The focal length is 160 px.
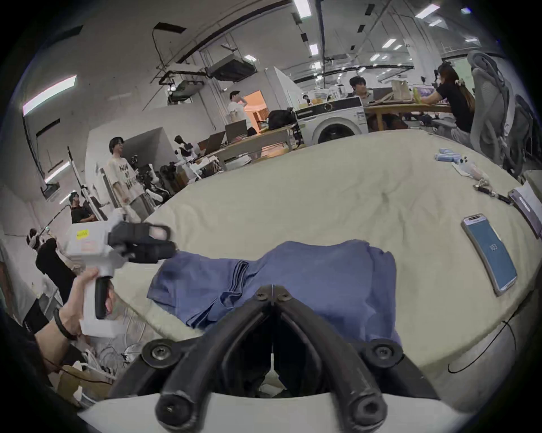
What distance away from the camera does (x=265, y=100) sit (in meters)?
5.003

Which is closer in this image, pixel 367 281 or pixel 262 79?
pixel 367 281

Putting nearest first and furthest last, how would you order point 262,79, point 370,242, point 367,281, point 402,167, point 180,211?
point 367,281 < point 370,242 < point 402,167 < point 180,211 < point 262,79

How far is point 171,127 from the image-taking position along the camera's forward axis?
13.258ft

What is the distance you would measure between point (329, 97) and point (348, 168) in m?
1.125

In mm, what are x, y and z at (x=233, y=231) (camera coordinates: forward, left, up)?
(384, 91, -36)

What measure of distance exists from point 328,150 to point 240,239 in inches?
25.93

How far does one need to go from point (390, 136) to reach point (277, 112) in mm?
921

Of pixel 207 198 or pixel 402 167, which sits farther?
pixel 207 198

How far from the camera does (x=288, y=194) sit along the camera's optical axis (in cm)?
45.2

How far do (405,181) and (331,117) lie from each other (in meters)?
1.103

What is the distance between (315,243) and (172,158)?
18.232ft

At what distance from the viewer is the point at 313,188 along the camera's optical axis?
430mm

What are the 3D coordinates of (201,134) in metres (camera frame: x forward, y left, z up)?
(5.029, 2.559, 3.035)

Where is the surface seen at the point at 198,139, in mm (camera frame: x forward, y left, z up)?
(4924, 2586, 2737)

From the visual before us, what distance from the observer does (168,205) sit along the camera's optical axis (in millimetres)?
977

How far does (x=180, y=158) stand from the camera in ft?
11.115

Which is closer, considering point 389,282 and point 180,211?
point 389,282

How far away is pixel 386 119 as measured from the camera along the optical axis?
1.152m

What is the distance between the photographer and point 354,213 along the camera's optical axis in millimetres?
284

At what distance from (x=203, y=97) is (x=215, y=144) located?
218.26 inches

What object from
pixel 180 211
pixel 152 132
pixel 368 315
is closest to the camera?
pixel 368 315

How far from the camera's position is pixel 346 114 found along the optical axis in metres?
1.047
